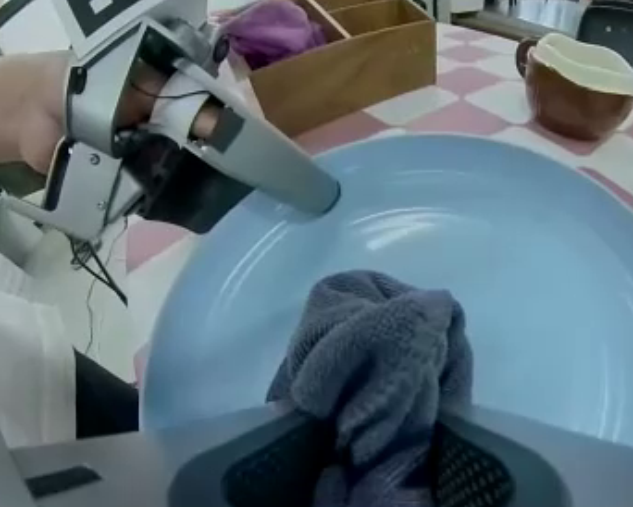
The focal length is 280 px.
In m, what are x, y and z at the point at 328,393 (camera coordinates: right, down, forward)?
(0.003, 0.044, 0.084)

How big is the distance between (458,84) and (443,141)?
188mm

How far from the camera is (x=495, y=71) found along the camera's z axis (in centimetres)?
26.6

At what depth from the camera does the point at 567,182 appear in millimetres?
110

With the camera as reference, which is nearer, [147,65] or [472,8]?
[147,65]

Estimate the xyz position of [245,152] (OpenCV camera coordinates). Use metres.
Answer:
(-0.035, -0.048, 0.132)

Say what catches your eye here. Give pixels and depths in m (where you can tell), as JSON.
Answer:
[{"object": "cloth", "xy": [374, 350]}, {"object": "plate", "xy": [589, 293], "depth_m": 0.097}]

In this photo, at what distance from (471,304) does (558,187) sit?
83mm

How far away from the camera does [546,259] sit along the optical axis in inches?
4.52

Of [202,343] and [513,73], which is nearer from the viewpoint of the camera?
[202,343]

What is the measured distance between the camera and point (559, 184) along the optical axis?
4.45 inches

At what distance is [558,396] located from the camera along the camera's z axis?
0.08 meters

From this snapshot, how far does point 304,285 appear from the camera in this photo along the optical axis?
0.513ft

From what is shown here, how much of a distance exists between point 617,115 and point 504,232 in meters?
0.16

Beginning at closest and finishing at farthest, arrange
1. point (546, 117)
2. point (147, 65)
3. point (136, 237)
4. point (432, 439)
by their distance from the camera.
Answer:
1. point (432, 439)
2. point (147, 65)
3. point (546, 117)
4. point (136, 237)

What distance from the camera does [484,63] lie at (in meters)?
0.28

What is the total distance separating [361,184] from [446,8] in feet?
11.63

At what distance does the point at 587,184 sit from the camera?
0.10m
